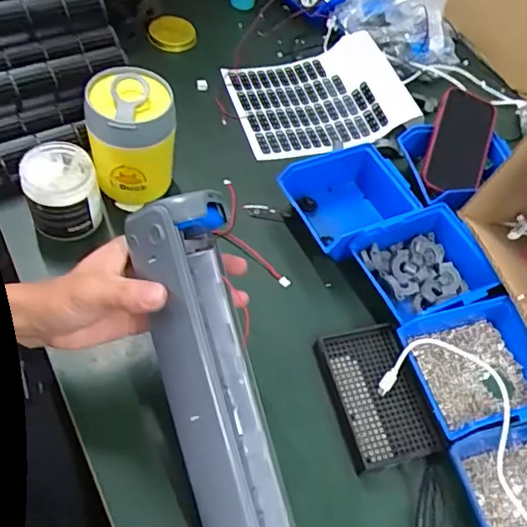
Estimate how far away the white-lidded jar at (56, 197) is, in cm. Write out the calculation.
Edges: (60, 141), (61, 241)
Actual size ≈ 10.8 cm
Size in the image = √((61 − 60)² + (241 − 141)²) = 100 px
Focal length ≈ 530 px
Depth = focal length × actual size ÷ size in the image = 530 × 10.8 ÷ 100 = 57.2 cm
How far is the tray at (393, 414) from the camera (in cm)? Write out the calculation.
Edges: (355, 331), (401, 462)
Actual size ≈ 13.9 cm
Size in the image = √((401 − 355)² + (462 − 331)²) = 139 px
Depth = focal length × actual size ÷ size in the image = 530 × 13.9 ÷ 139 = 53.0 cm
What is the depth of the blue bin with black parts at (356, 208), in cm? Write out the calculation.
Edges: (303, 222), (391, 163)
Actual size ≈ 13.2 cm
Size in the image = √((391 − 303)² + (222 − 163)²) = 106 px
Depth = focal length × actual size ÷ size in the image = 530 × 13.2 ÷ 106 = 66.0 cm
